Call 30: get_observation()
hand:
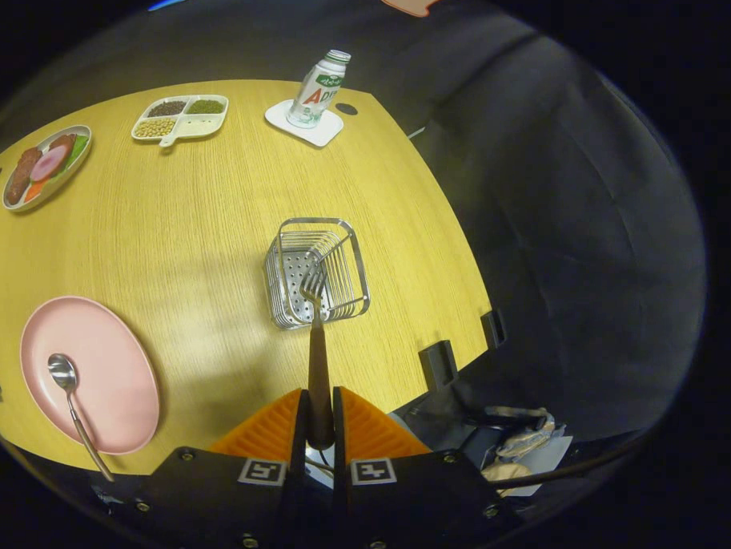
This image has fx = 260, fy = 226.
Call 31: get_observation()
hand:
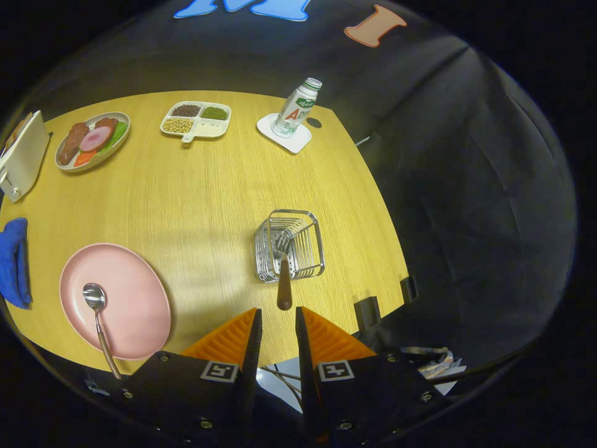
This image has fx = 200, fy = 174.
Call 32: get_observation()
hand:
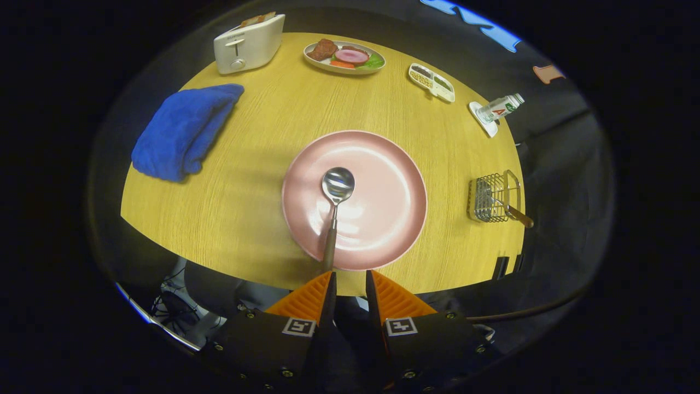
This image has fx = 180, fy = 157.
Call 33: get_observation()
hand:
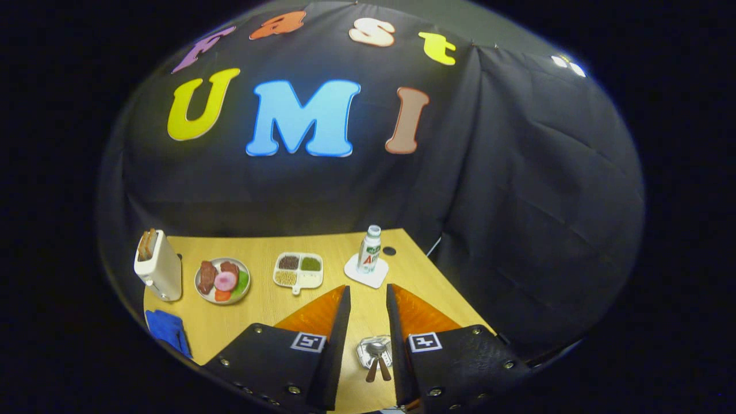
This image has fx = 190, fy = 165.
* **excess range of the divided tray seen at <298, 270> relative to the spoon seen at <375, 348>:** 24.6 centimeters
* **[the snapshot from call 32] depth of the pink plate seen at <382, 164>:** 25.5 centimeters
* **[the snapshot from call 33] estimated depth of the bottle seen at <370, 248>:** 55.1 centimeters
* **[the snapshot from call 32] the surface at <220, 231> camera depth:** 18.6 centimeters
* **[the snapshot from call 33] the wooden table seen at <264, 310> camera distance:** 38.1 centimeters
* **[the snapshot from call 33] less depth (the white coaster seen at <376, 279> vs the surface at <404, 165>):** The white coaster seen at <376, 279>
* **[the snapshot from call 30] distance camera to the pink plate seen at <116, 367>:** 15.8 centimeters
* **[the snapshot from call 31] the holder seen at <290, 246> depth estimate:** 35.2 centimeters
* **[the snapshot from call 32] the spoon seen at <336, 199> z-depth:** 22.5 centimeters
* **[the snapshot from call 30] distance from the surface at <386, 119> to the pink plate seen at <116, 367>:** 79.1 centimeters
